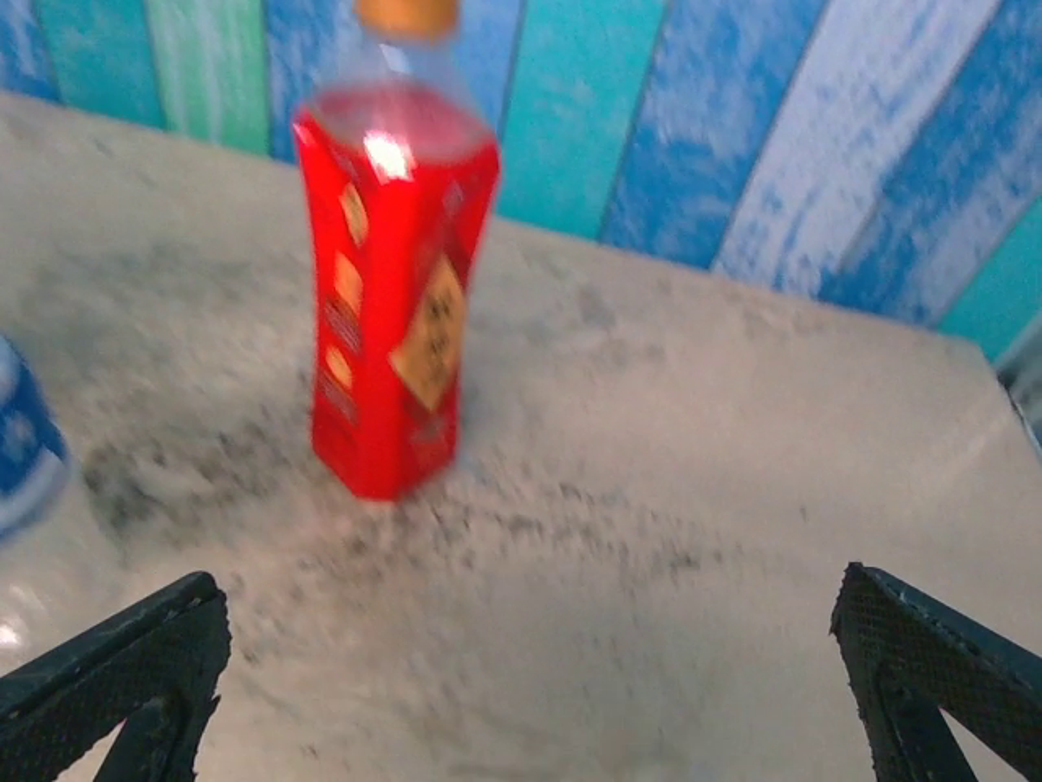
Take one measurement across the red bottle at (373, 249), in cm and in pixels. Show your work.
Real size ≈ 6.0 cm
Opposite edges: (314, 253), (475, 244)
Apparent size = √((475 − 314)² + (253 − 244)²) = 161 px
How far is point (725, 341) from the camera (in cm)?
44.9
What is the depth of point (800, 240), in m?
0.498
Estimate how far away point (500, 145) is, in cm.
49.5
